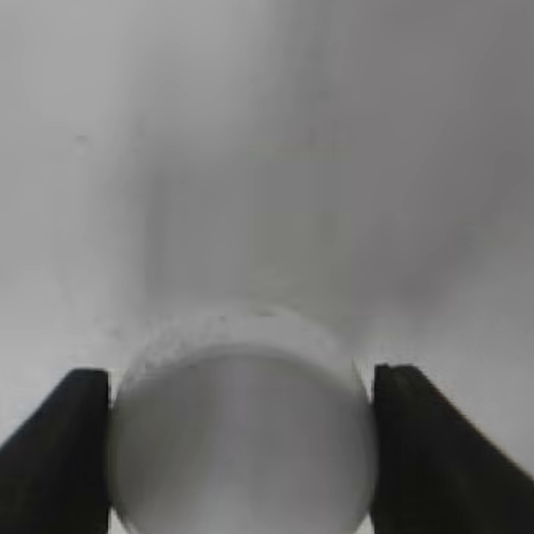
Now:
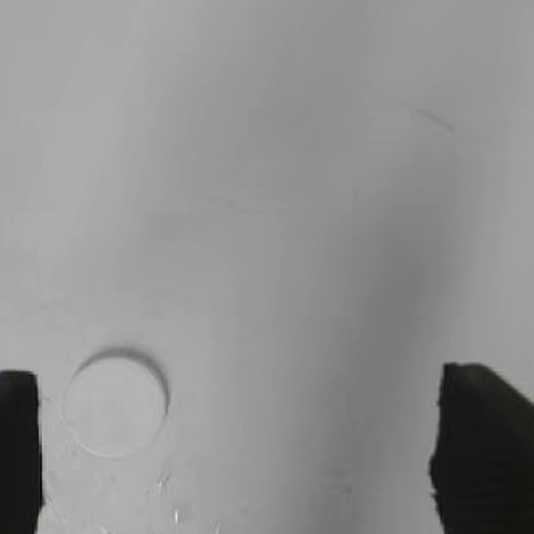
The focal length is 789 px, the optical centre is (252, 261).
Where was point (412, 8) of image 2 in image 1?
out of view
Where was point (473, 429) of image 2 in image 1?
on the gripper
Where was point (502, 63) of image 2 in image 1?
out of view
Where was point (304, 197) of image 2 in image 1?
out of view
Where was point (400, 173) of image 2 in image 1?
out of view
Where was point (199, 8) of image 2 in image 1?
out of view
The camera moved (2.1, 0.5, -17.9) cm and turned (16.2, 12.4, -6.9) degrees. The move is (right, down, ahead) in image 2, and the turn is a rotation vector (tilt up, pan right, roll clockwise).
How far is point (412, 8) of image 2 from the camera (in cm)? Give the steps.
Match in image 1: out of view, so can't triangulate
Estimated depth: about 32.8 cm
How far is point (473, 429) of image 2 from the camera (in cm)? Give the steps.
Match in image 1: it moves with the camera, so can't triangulate
Estimated depth: about 10.6 cm
